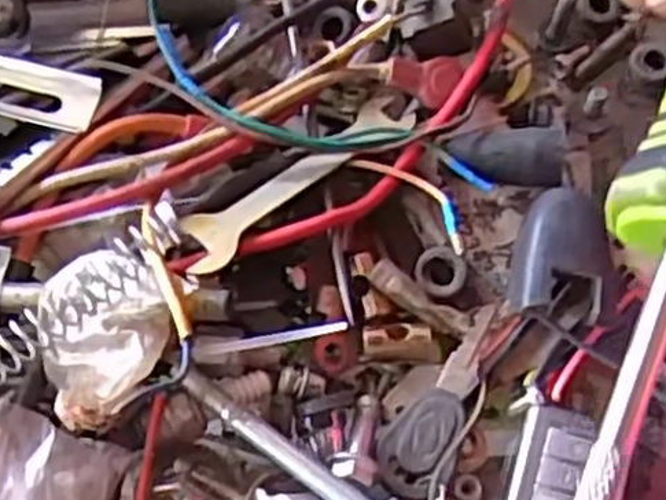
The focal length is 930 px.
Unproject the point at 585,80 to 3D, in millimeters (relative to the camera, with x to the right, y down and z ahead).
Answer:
(91, -60, 347)

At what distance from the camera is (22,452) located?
9.94 inches

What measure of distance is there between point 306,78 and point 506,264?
0.288ft

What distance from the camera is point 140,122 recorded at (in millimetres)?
300

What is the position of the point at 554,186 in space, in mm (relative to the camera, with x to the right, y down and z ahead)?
(70, -20, 305)

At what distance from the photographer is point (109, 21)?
325 millimetres

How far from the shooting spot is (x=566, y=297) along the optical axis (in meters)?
0.303

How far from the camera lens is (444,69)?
31.9 centimetres

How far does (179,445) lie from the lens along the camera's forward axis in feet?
0.905

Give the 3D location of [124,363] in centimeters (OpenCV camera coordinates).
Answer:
(-5.6, 3.1, 24.6)

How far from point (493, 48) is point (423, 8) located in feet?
0.093

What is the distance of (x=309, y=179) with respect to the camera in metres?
0.297

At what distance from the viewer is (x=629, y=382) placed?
16.1cm

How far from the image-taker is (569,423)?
10.97 inches
